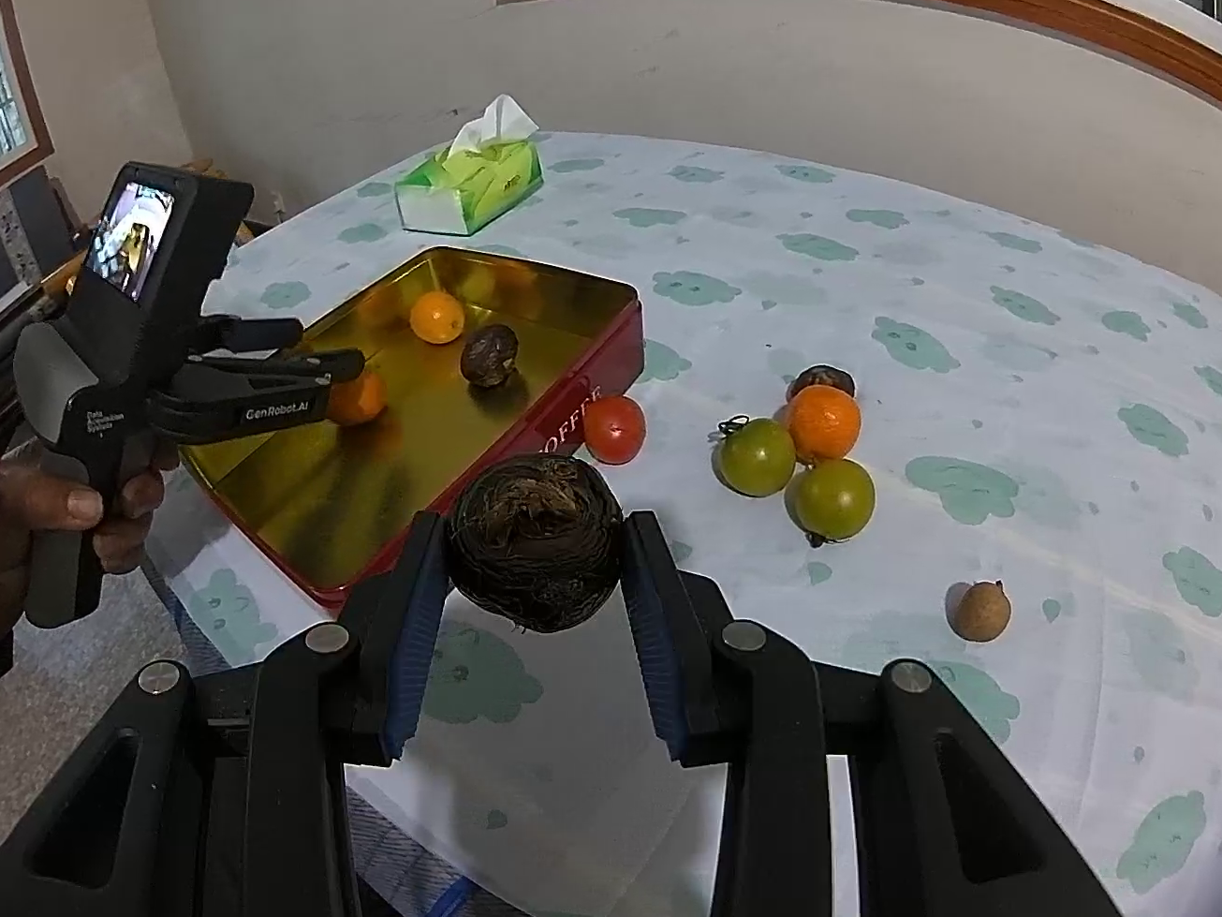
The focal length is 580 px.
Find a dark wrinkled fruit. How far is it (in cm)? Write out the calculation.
Position in the image: (488, 359)
Opposite edges: (482, 386), (495, 324)
Apparent size = √((495 − 482)² + (386 − 324)²) = 63 px
Real size ≈ 3.8 cm
Distance = focal length × real size / apparent size = 580 × 3.8 / 63 = 35.0 cm
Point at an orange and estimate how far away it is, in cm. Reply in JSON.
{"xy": [820, 414], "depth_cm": 24.7}
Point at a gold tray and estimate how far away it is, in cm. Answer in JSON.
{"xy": [327, 498], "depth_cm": 29.9}
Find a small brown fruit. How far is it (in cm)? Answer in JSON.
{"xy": [982, 613], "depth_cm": 16.5}
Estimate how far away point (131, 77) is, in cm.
196.3
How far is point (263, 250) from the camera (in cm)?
61.6
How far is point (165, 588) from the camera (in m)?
0.260
